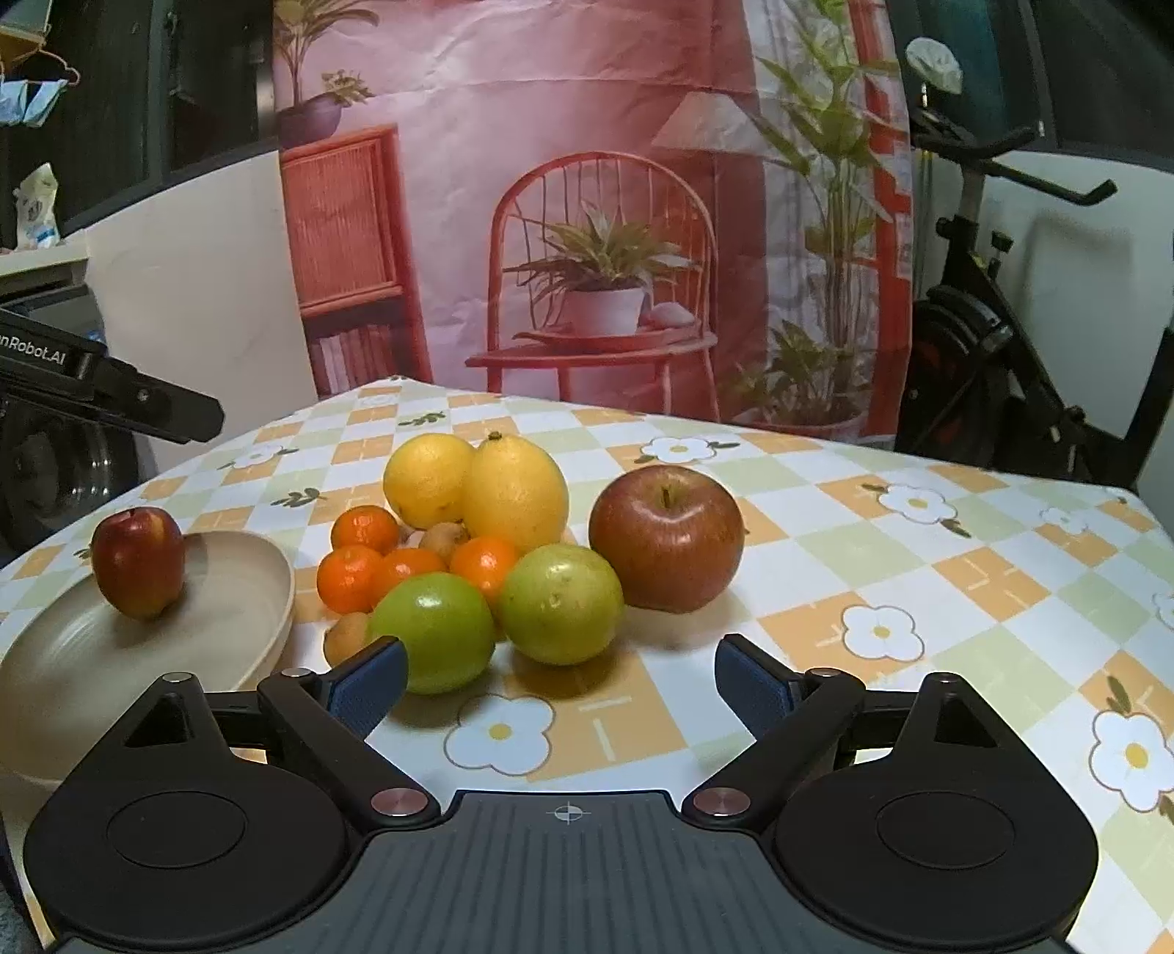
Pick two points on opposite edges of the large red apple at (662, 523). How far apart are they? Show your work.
Actual size ~ 6.3 cm
Edges: (630, 471), (711, 601)
Size in the image = sqrt((711 - 630)**2 + (601 - 471)**2) = 153 px
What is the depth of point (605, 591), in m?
0.195
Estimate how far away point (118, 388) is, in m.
0.139
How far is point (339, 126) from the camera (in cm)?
66.3
